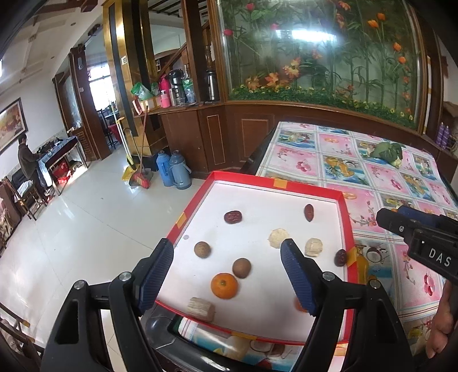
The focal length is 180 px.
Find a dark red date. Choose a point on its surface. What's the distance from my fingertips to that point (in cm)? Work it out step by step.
Where the fingertips would meet: pixel (226, 239), depth ≈ 13.1 cm
Dark red date: pixel (233, 217), depth ≈ 27.4 cm
Forward = object depth - fingertip depth = 27.4 - 13.1 = 14.3 cm
Right of the fingertips ≈ 1.0 cm
Down from the fingertips ≈ 0.2 cm
Total distance = sqrt(forward^2 + right^2 + down^2) = sqrt(14.3^2 + 1.0^2 + 0.2^2) = 14.3 cm
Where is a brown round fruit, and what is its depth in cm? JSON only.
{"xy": [202, 249], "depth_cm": 22.7}
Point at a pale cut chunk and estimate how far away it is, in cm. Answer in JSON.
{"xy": [201, 308], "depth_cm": 16.0}
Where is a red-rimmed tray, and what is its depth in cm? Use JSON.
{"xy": [348, 229], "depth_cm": 22.8}
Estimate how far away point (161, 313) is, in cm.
17.9
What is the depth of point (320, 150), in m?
0.484
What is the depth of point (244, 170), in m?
0.438
